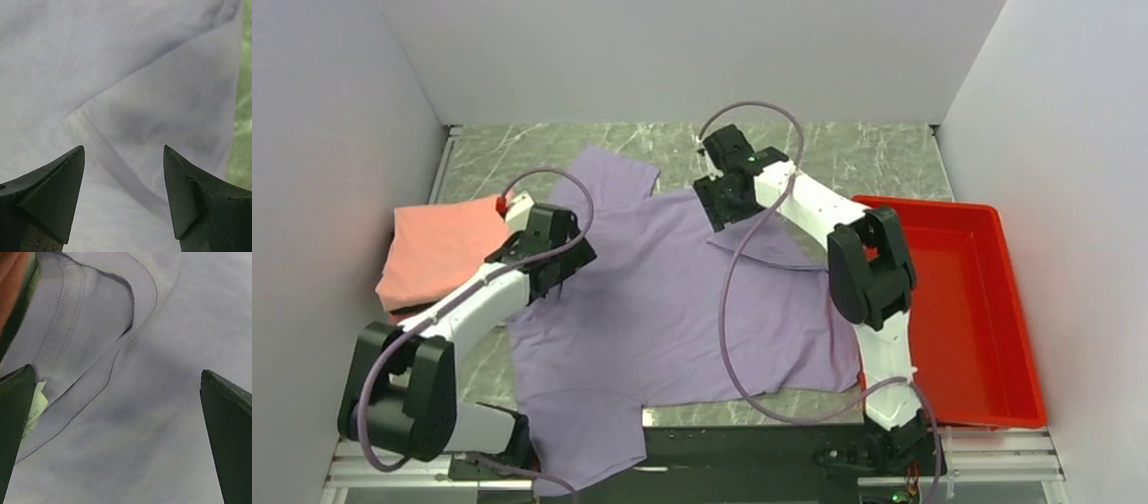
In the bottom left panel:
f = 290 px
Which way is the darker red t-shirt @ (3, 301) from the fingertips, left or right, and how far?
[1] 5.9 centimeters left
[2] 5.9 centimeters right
1
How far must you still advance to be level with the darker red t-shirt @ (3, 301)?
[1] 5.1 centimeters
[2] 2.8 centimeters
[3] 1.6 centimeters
2
